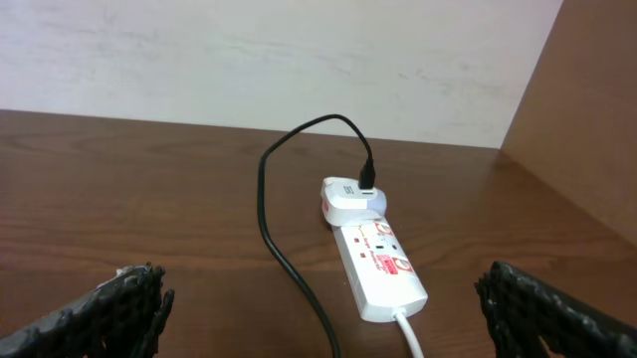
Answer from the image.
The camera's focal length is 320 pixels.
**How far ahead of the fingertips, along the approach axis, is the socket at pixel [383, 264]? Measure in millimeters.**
approx. 179 millimeters

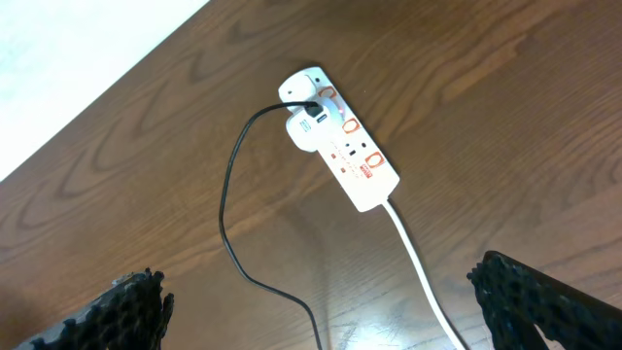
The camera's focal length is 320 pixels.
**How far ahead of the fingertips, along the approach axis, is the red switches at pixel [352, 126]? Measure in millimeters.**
approx. 324 millimeters

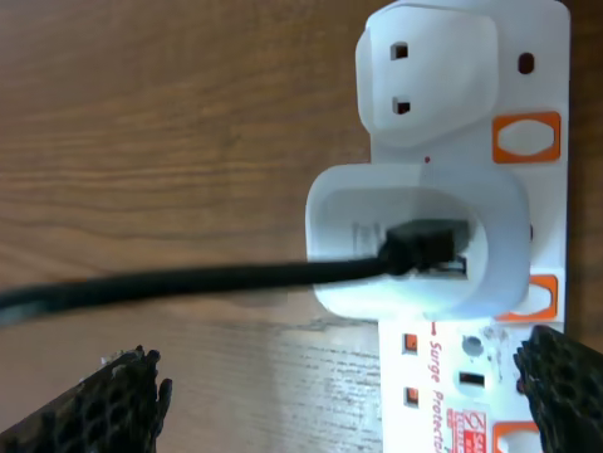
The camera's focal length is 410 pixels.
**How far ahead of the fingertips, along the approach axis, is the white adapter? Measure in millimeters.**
approx. 27 millimeters

